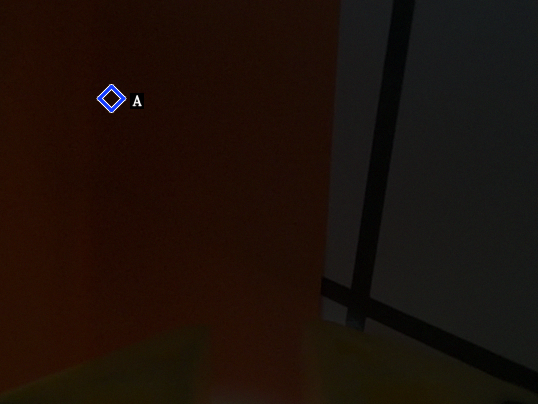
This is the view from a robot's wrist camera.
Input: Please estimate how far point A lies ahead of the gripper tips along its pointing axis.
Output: about 67 mm
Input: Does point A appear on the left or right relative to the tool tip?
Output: left
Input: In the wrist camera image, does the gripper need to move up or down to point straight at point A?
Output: up
